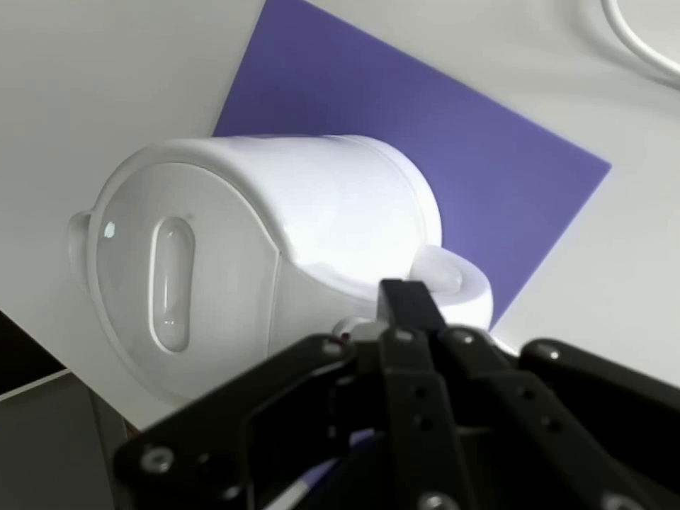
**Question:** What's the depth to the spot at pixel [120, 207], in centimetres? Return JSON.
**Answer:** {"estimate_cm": 22.5}

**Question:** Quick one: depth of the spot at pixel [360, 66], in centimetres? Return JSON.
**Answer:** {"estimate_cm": 35.8}

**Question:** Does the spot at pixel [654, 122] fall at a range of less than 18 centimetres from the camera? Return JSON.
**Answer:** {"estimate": false}

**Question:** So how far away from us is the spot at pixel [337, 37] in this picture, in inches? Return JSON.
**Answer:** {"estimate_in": 14.2}

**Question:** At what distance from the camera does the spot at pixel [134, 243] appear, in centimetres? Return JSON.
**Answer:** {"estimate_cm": 22.4}

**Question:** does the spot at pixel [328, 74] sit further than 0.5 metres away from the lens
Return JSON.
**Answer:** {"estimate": false}

